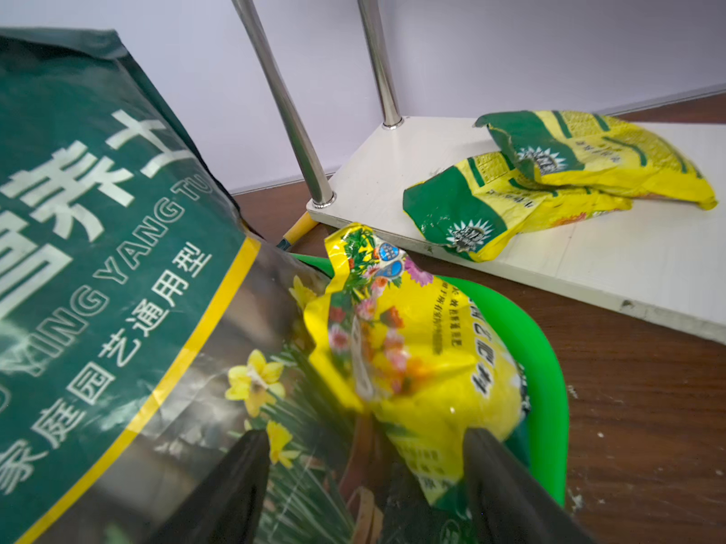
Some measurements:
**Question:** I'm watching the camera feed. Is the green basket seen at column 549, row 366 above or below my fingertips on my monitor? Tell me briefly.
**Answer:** The green basket seen at column 549, row 366 appears above the fingertips in the picture.

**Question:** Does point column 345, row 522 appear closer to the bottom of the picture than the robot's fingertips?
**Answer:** Yes.

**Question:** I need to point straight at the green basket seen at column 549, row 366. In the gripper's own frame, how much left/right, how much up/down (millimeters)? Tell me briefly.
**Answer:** You'd move 103 mm right and 24 mm down.

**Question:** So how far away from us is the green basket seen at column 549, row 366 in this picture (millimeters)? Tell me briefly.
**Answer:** 158 mm from the camera.

